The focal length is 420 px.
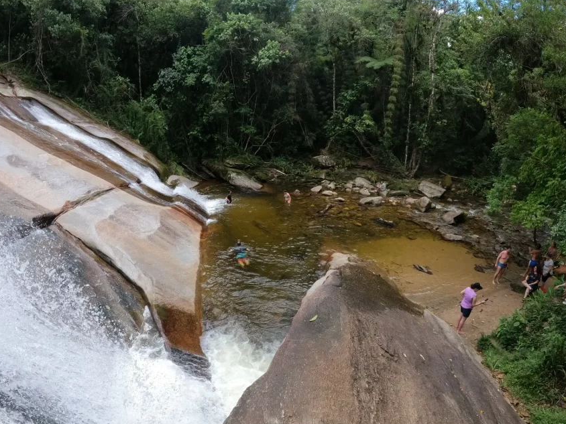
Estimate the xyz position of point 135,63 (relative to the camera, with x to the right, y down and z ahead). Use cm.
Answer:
(-759, -761, 2202)

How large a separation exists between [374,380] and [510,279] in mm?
7759

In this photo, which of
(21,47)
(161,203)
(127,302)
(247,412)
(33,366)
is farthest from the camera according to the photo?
(21,47)

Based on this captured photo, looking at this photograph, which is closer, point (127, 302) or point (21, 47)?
point (127, 302)

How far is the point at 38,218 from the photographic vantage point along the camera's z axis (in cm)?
935

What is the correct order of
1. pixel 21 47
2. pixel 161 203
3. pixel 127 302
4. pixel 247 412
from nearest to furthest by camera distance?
1. pixel 247 412
2. pixel 127 302
3. pixel 161 203
4. pixel 21 47

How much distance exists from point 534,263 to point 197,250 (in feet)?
29.2

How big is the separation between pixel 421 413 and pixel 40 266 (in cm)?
751

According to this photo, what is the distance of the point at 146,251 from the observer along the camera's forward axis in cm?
1005

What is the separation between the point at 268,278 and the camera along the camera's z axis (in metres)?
11.3

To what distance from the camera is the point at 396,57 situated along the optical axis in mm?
19116

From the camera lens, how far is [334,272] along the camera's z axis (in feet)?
27.1

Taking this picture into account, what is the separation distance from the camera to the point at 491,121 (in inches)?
617

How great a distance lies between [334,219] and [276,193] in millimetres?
3726

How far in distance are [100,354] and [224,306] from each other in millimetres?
3048

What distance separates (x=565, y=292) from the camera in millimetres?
8227

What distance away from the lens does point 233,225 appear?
48.5ft

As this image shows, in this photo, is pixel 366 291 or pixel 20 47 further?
pixel 20 47

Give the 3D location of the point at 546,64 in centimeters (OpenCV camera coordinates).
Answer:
(661, -370, 1047)

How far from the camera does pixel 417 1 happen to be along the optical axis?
18830 mm

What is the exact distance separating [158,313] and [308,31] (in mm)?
16990

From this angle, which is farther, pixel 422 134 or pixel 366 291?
pixel 422 134

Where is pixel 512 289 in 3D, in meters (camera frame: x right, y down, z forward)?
(6.16, 2.09, 11.01)
